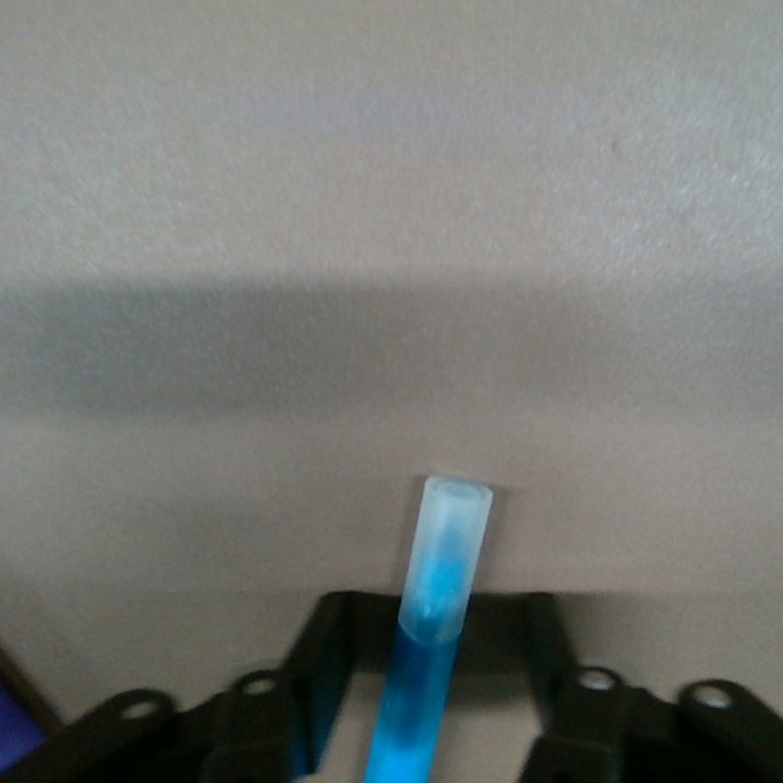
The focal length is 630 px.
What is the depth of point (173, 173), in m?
0.13
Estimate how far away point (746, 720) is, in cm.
10.1
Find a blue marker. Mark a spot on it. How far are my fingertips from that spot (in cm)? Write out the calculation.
Where the fingertips would meet: at (438, 623), depth ≈ 16.4 cm
Blue marker: at (455, 504), depth ≈ 14.0 cm
Forward = object depth − fingertip depth = 14.0 − 16.4 = -2.4 cm
Right of the fingertips ≈ 0.5 cm
Down from the fingertips ≈ -3.5 cm
Total distance = √(forward² + right² + down²) = √((-2.4)² + 0.5² + (-3.5)²) = 4.3 cm
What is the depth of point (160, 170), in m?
0.13
